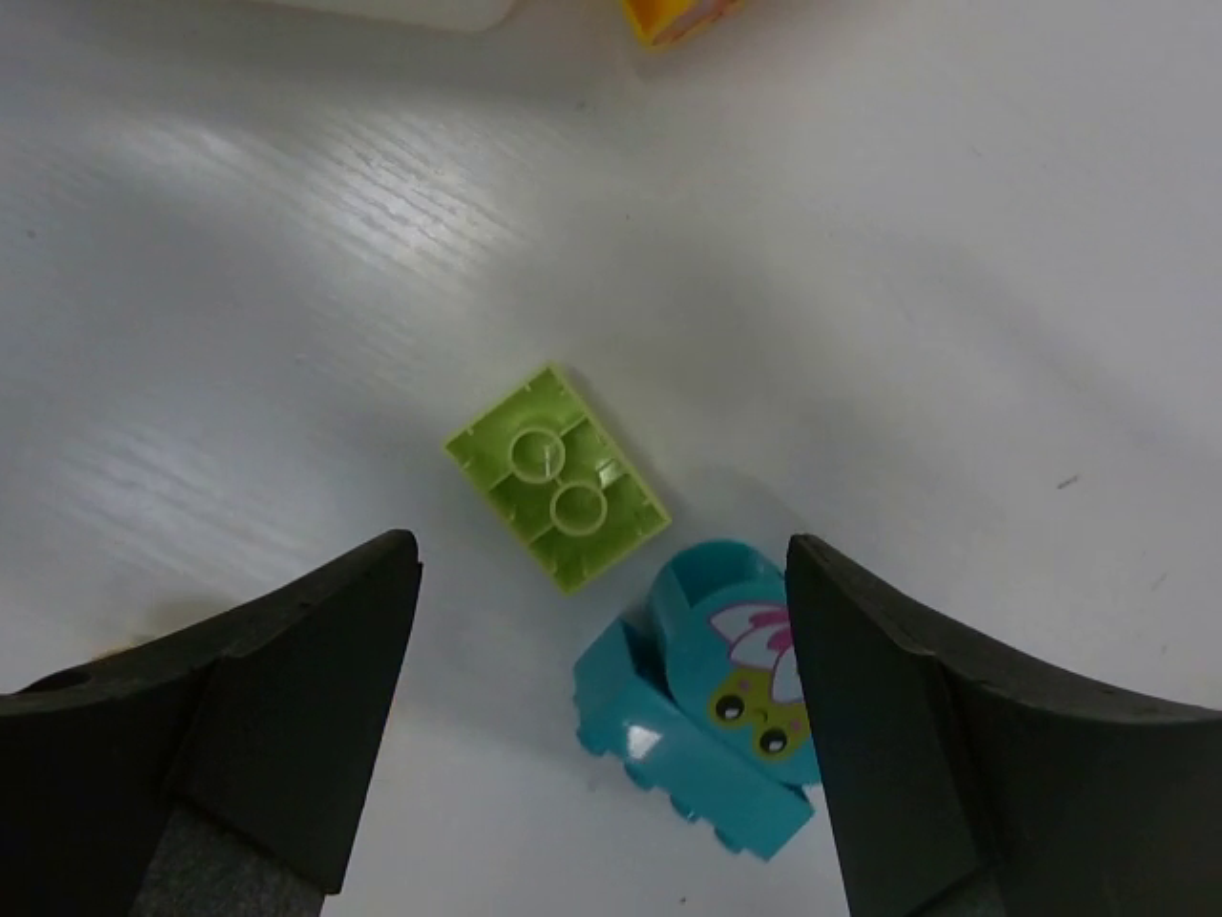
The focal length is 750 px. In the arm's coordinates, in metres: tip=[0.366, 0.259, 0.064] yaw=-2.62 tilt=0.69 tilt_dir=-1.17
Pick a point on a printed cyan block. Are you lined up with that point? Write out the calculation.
Printed cyan block: pixel (726, 698)
Where the gripper would land if lowered straight down: (592, 514)
Gap right in the image ≈ 0.031 m
Gap up in the image ≈ -0.044 m
Image right, in the arm's axes = (cos(yaw), sin(yaw)) = (cos(-2.62), sin(-2.62)) = (-0.867, -0.498)
Image up, in the arm's axes = (-sin(yaw), cos(yaw)) = (0.498, -0.867)
Move = gap right · image right + gap up · image up = 0.031 · (-0.867, -0.498) + (-0.044) · (0.498, -0.867) = (-0.049, 0.023) m
Goal = tip + move = (0.366, 0.259) + (-0.049, 0.023) = (0.317, 0.282) m
Distance to move = √((-0.049)² + 0.023²) = 0.054 m
Lined up (within 0.02 m)? 0.054 ≥ 0.02, so no
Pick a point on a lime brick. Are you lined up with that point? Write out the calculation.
Lime brick: pixel (558, 476)
Where the gripper would land if lowered straight down: (592, 514)
Gap right in the image ≈ -0.008 m
Gap up in the image ≈ 0.009 m
Image right, in the arm's axes = (cos(yaw), sin(yaw)) = (cos(-2.62), sin(-2.62)) = (-0.867, -0.498)
Image up, in the arm's axes = (-sin(yaw), cos(yaw)) = (0.498, -0.867)
Move = gap right · image right + gap up · image up = -0.008 · (-0.867, -0.498) + 0.009 · (0.498, -0.867) = (0.011, -0.004) m
Goal = tip + move = (0.366, 0.259) + (0.011, -0.004) = (0.377, 0.255) m
Distance to move = √(0.011² + (-0.004)²) = 0.012 m
Lined up (within 0.02 m)? 0.012 < 0.02, so yes
